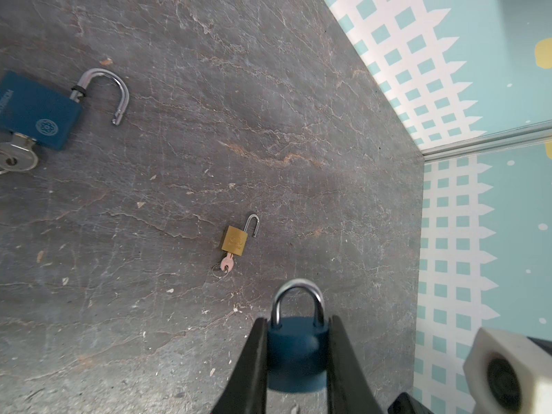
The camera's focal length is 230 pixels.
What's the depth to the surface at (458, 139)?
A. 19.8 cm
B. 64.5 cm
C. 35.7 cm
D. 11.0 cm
B. 64.5 cm
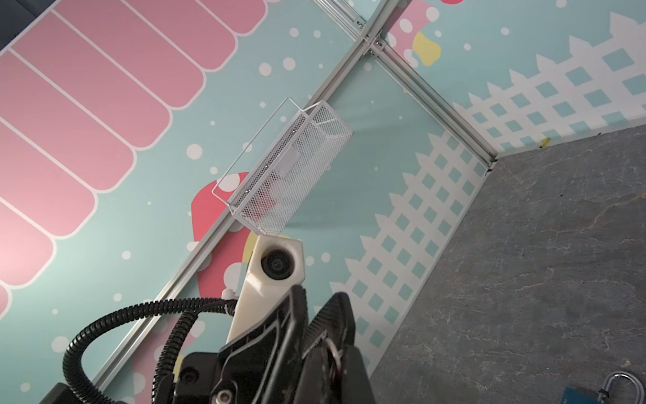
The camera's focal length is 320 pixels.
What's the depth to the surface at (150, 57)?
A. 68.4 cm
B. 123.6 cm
A. 68.4 cm
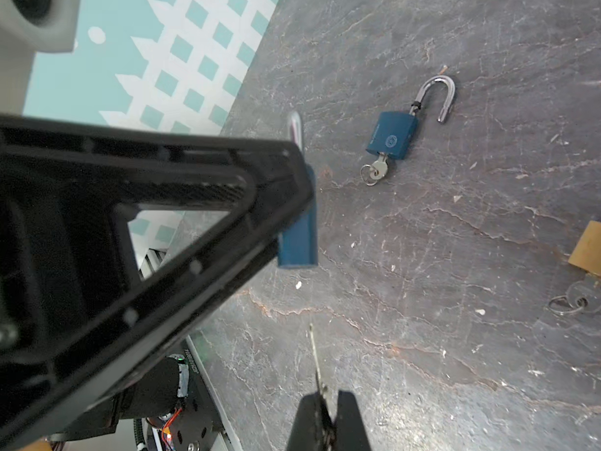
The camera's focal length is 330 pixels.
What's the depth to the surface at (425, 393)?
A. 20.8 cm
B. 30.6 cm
A. 20.8 cm
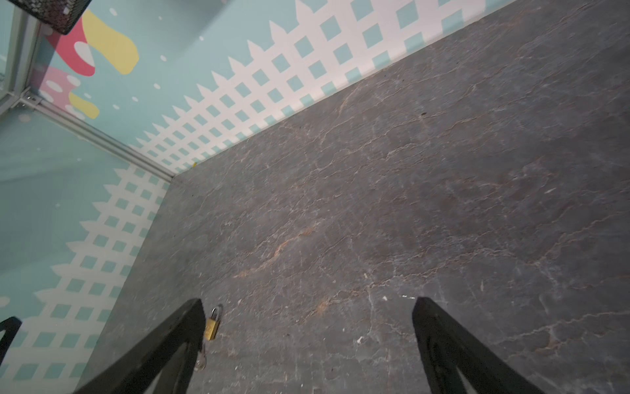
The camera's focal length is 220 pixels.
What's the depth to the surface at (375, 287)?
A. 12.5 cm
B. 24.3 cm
B. 24.3 cm
